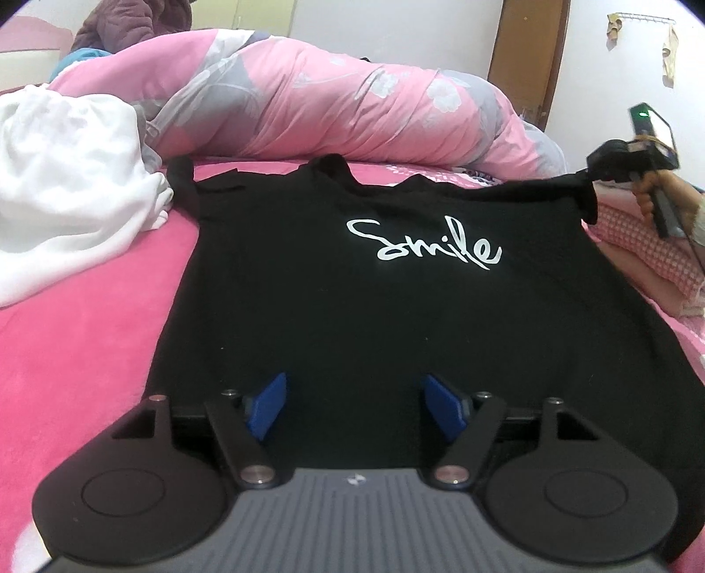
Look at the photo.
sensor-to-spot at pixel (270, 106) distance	17.6 in
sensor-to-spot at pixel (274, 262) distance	8.9 in
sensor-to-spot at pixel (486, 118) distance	26.1 in
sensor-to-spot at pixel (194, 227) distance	11.1 in
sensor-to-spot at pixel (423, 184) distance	17.6 in
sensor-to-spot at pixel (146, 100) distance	14.2 in
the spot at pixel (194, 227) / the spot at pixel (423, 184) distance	12.4 in
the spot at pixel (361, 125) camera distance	20.9 in
